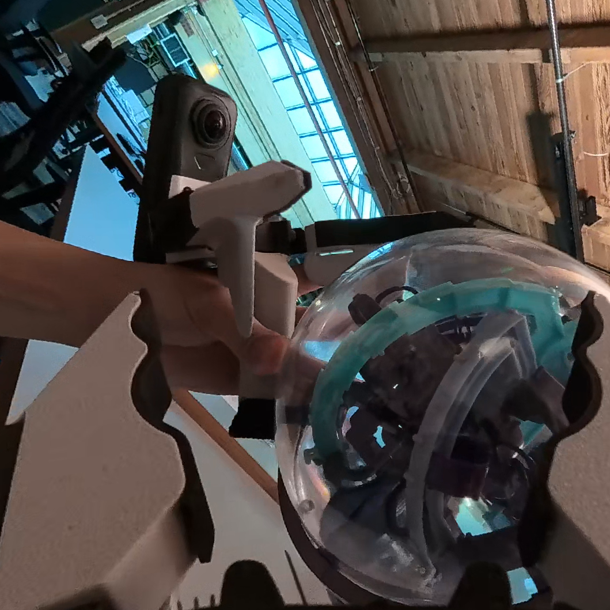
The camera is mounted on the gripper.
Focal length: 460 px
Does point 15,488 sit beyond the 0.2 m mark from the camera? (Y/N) N.
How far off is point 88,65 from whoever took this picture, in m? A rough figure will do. 1.17
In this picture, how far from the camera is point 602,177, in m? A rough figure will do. 3.16
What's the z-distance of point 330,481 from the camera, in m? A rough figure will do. 0.14
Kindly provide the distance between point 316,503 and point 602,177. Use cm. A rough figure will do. 386
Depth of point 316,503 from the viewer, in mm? 146
